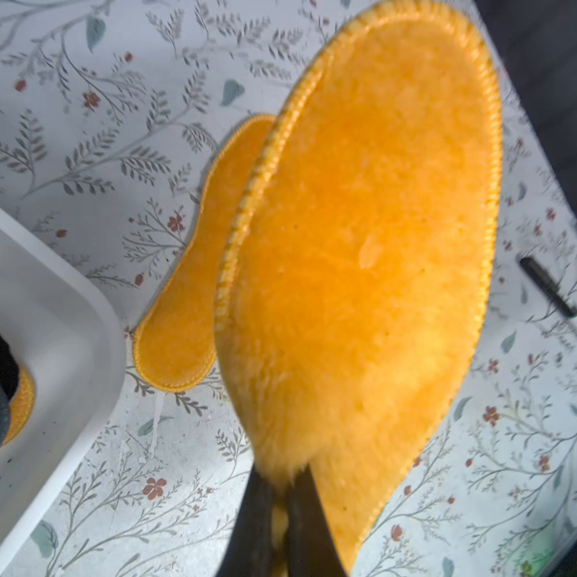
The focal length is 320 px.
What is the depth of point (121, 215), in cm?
24.9
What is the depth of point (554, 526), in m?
0.316
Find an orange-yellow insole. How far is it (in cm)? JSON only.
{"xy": [173, 339], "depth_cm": 23.7}
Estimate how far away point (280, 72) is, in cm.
31.7
